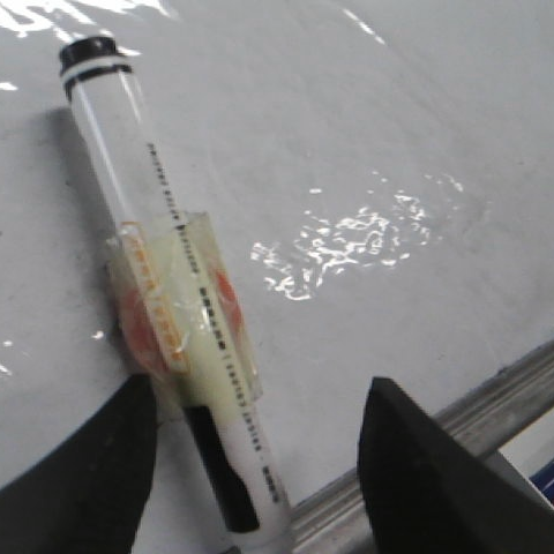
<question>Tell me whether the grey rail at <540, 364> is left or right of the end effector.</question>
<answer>Right.</answer>
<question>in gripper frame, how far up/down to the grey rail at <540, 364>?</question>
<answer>Down by 1.8 inches.</answer>
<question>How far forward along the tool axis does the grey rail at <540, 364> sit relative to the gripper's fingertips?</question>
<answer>3.6 inches.</answer>
